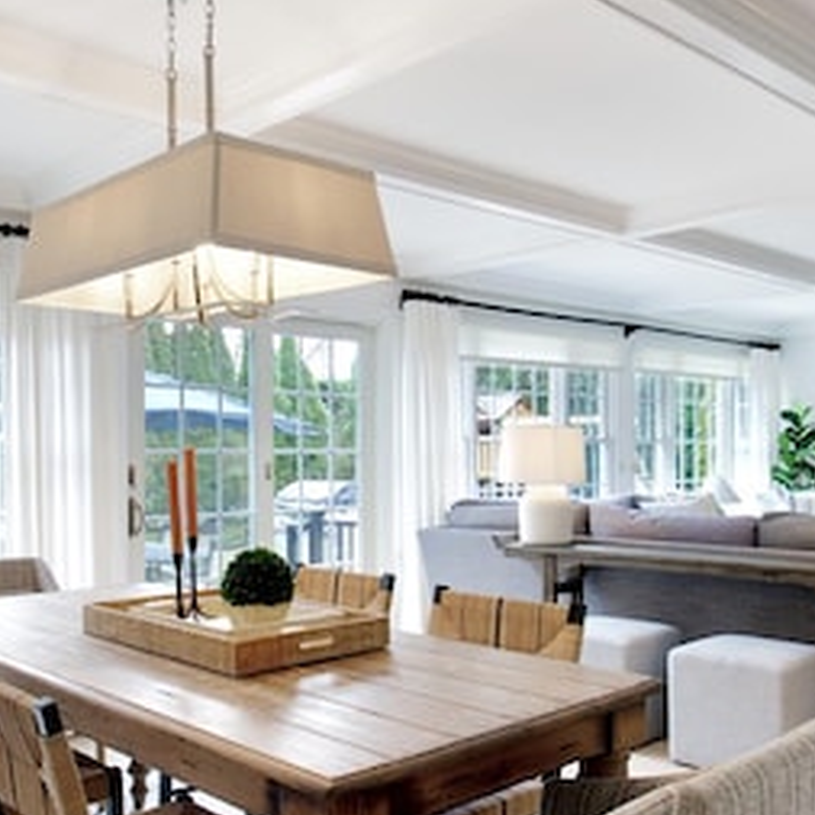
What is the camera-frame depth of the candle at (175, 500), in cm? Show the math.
Edges: (174, 456), (180, 559)
Real size parallel to the image plane ≈ 22.9 cm
Size in pixels = √((180 - 174)² + (559 - 456)²) = 103 px
Focal length ≈ 990 px
Depth = focal length · real size / size in pixels = 990 · 22.9 / 103 = 220.1 cm
